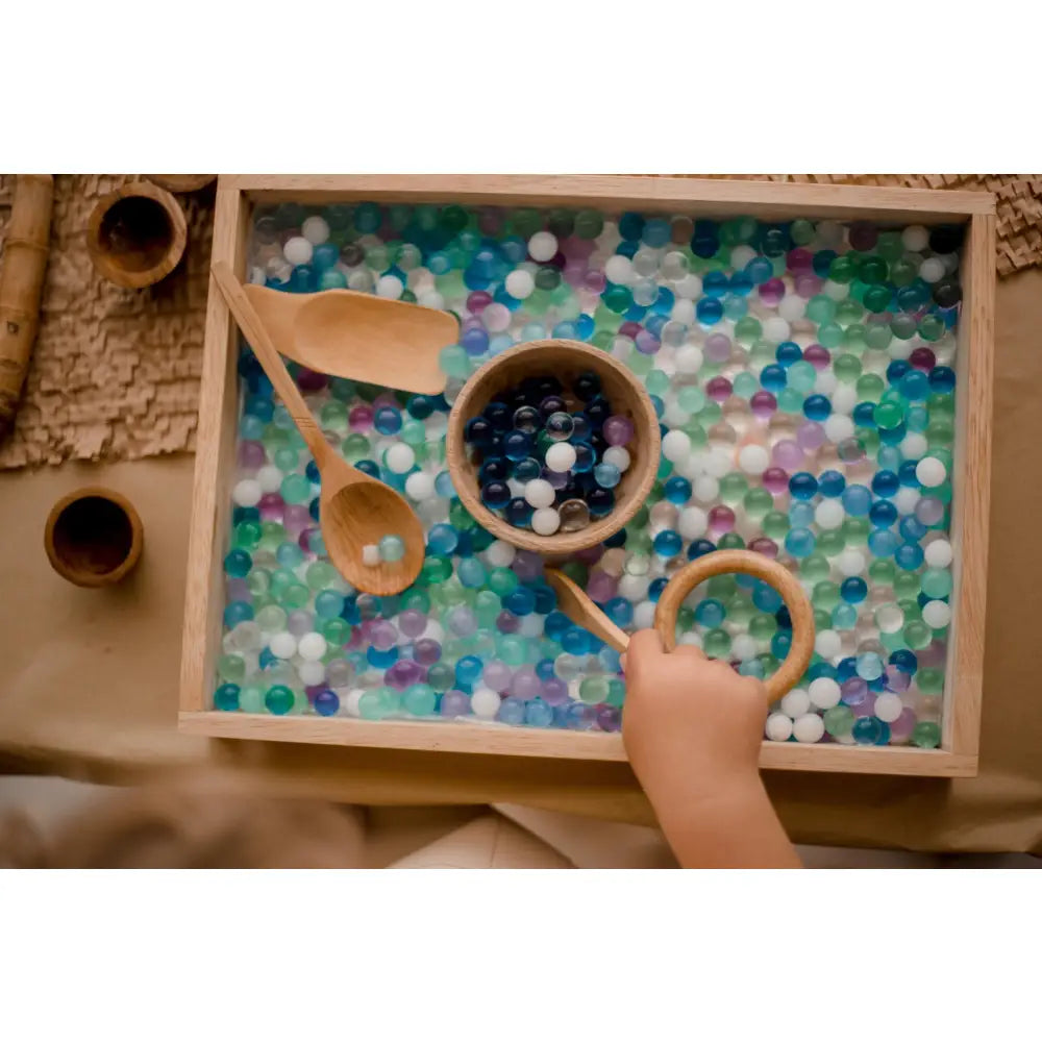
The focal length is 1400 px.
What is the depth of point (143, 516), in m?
0.68
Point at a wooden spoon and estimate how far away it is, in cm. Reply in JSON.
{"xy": [341, 482], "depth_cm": 63.7}
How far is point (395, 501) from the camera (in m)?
0.64
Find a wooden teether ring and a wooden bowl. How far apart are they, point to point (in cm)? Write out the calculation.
Wooden teether ring: pixel (763, 573), depth ≈ 60.9 cm
Wooden bowl: pixel (566, 371), depth ≈ 63.8 cm
Difference across the image ≈ 12.4 cm
Depth difference = 63.8 - 60.9 = 2.9 cm
Total distance = √(difference across the image² + depth difference²) = √(12.4² + 2.9²) = 12.7 cm
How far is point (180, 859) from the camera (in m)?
0.67
